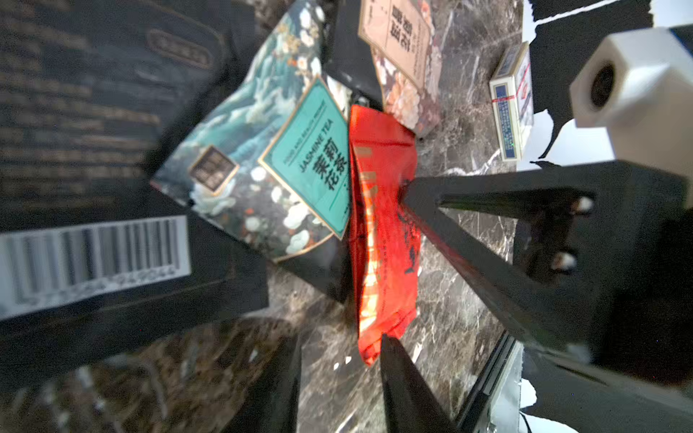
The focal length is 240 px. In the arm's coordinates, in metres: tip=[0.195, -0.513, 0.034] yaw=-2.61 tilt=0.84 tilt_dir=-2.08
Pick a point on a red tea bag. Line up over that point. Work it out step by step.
Red tea bag: at (383, 235)
Spot straight below the gripper: (316, 331)
Error right in the picture ≈ 0.023 m
Error up in the picture ≈ 0.040 m
Picture right, in the arm's axes = (cos(yaw), sin(yaw)) = (cos(-2.61), sin(-2.61)) = (-0.862, -0.507)
Picture up, in the arm's axes = (-sin(yaw), cos(yaw)) = (0.507, -0.862)
Move = error right × picture right + error up × picture up = 0.023 × (-0.862, -0.507) + 0.040 × (0.507, -0.862) = (0.000, -0.046) m
Target = tip + move = (0.195, -0.513) + (0.000, -0.046) = (0.195, -0.559) m
Distance to move = √(0.000² + (-0.046)²) = 0.046 m
Lined up already (within 0.02 m)? 0.046 ≥ 0.02, so no
